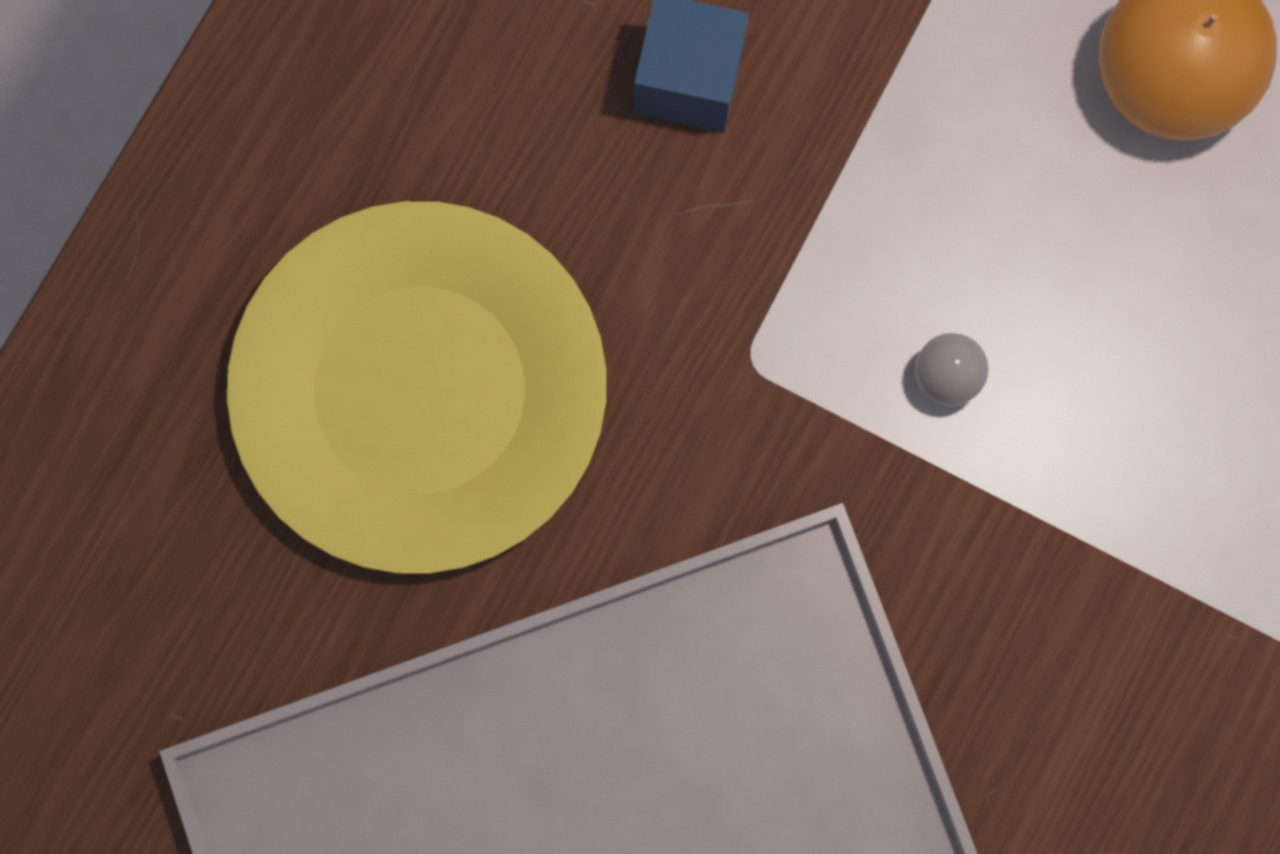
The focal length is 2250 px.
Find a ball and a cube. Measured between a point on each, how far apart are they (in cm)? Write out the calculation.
Ball: at (952, 369), depth ~ 94.4 cm
Cube: at (690, 63), depth ~ 95.5 cm
Gap across the image ~ 17.0 cm
Depth gap = 95.5 - 94.4 = 1.1 cm
Straight-line distance = sqrt(gap across the image**2 + depth gap**2) = sqrt(17.0**2 + 1.1**2) = 17.0 cm
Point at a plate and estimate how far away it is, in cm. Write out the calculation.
Position in the image: (416, 387)
Edges: (228, 387), (605, 387)
Apparent span = 605 - 228 = 377 px
Real span ~ 16.0 cm
Distance from the camera = focal length * real span / apparent span = 2250 * 16.0 / 377 = 95.5 cm
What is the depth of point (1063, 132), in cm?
99.4
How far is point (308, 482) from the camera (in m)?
0.95
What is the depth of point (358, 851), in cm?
93.4
